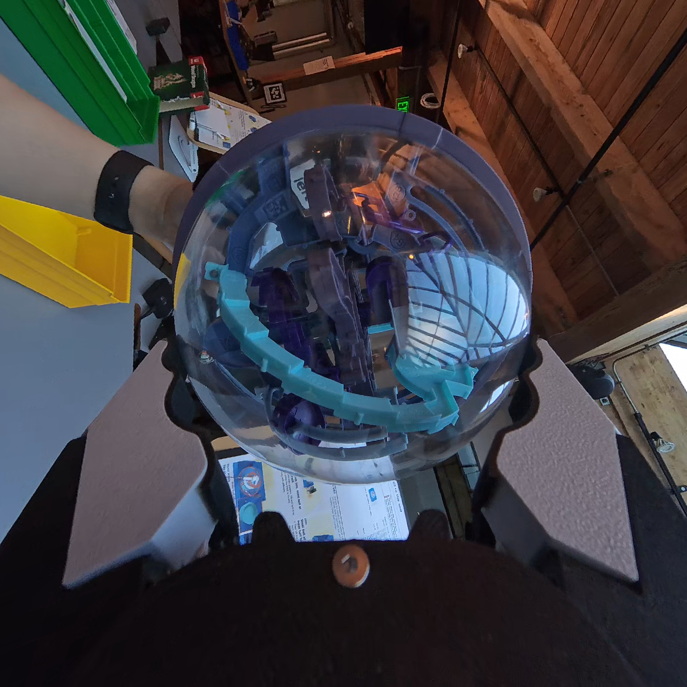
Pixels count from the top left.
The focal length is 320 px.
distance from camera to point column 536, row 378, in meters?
The depth is 0.093 meters.
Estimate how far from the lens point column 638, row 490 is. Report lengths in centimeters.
I'd say 6.2 centimeters.
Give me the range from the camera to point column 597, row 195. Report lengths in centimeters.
The camera is 249.7 centimeters from point column 597, row 195.
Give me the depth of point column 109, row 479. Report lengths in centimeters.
I'd say 6.9 centimeters.
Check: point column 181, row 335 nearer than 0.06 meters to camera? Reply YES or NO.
NO
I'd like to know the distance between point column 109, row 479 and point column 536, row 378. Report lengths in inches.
Just about 4.4 inches.
